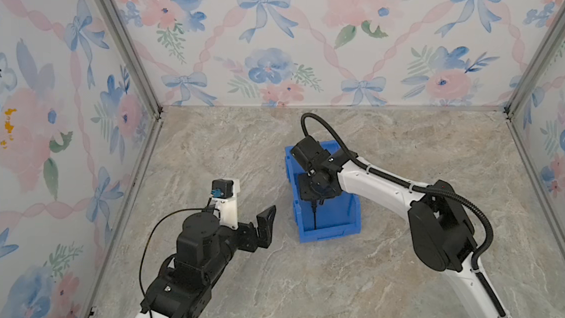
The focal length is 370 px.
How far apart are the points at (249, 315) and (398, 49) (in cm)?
81.1
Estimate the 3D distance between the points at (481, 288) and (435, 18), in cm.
70.7
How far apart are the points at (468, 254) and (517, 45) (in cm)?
72.7
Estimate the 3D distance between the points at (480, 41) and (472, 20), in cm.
7.9
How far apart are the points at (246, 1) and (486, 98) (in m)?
0.825
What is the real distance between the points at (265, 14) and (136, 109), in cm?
50.9
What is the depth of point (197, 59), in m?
1.115
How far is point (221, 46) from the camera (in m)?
1.076
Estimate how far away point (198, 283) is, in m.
0.593
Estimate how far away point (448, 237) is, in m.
0.617
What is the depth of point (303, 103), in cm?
124.2
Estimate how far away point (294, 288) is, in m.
0.867
